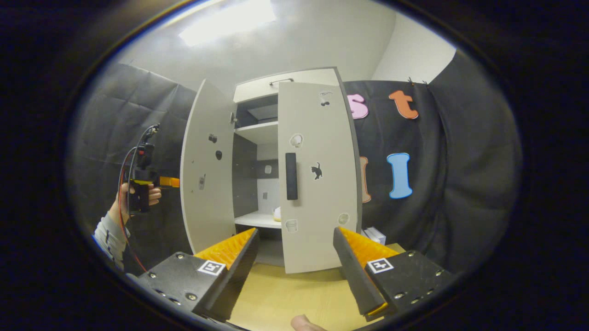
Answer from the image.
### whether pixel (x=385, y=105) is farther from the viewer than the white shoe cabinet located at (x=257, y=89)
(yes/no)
yes

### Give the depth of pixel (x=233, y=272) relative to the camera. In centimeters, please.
6.7 cm

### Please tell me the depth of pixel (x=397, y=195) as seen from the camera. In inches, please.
30.0 in

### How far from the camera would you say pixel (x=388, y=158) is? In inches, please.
31.6 in

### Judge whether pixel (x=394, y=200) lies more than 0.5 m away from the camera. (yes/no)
yes

